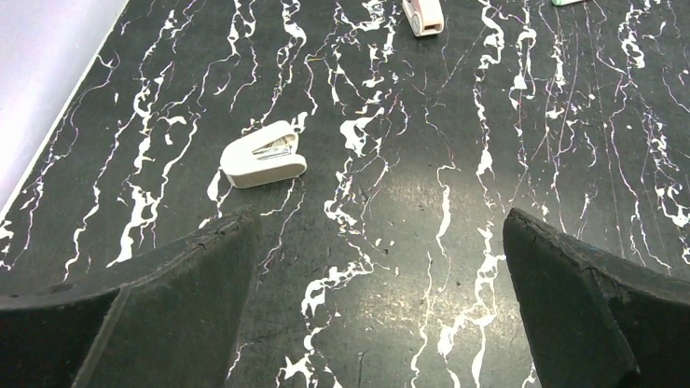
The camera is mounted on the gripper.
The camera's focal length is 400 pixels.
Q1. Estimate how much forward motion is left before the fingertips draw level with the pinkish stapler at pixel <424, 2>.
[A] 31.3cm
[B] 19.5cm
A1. A

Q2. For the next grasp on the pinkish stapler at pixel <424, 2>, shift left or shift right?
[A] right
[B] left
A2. A

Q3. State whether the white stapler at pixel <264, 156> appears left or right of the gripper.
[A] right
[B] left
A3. B

